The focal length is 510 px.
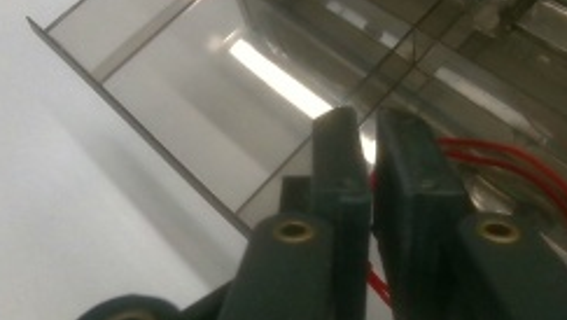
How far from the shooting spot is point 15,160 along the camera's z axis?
0.200 metres

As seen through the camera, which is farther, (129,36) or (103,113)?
(103,113)

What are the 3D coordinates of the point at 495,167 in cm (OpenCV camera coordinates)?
(7.1, 0.2, 16.5)

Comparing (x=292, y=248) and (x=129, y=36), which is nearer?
(x=292, y=248)

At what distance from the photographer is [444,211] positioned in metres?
0.075

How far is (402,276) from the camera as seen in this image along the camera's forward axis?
8.0 centimetres

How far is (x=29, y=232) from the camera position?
0.609 feet

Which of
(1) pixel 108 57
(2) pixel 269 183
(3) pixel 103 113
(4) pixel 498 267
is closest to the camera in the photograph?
(4) pixel 498 267

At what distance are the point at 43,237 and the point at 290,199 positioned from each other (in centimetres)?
13.1

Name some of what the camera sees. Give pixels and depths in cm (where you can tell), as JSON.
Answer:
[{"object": "pulled-out drawer", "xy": [164, 54], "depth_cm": 21.0}, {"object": "red wire", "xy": [537, 185]}]

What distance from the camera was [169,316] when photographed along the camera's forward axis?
0.204ft

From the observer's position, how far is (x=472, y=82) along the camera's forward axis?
17.9 cm

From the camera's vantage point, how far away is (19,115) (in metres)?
0.209

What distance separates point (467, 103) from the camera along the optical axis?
6.94 inches

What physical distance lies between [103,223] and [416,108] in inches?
4.62

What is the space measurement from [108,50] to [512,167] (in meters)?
0.134

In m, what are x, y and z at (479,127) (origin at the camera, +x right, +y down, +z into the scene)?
(0.068, -0.011, 0.172)
